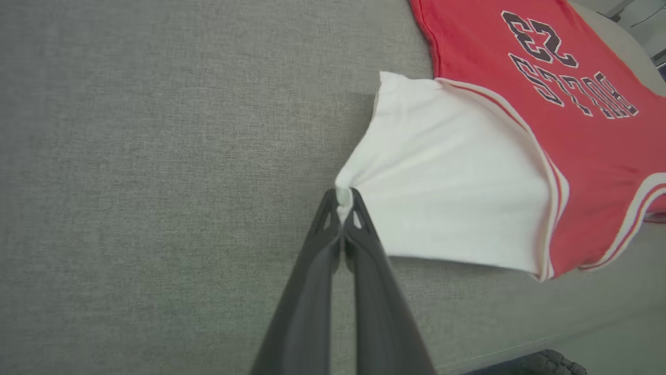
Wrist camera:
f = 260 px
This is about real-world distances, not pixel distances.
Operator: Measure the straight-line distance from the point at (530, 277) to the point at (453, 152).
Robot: About 12 cm.
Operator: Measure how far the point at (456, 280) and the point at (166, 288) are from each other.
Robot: About 18 cm.
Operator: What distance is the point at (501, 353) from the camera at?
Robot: About 18 cm.
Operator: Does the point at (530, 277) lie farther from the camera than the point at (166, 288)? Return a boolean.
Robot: True
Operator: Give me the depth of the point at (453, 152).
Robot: About 18 cm.
